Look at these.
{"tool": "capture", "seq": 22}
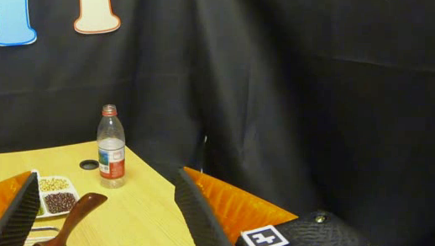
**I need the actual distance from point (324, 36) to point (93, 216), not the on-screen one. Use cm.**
Roughly 73.8cm

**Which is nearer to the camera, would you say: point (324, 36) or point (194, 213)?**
Point (194, 213)

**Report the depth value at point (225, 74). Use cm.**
Roughly 87.4cm

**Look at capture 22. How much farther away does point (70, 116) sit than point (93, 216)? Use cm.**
Roughly 33.6cm

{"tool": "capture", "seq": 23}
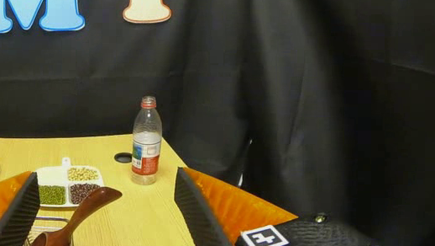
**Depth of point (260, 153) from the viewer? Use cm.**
Roughly 91.0cm

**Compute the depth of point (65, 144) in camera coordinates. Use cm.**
Roughly 68.1cm

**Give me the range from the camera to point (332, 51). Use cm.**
Roughly 70.2cm

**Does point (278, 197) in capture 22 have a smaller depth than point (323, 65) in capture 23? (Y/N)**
N

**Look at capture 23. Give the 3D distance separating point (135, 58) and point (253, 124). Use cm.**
Roughly 47.4cm

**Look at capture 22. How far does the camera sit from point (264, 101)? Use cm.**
Roughly 84.7cm

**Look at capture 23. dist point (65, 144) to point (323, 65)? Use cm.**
Roughly 78.3cm

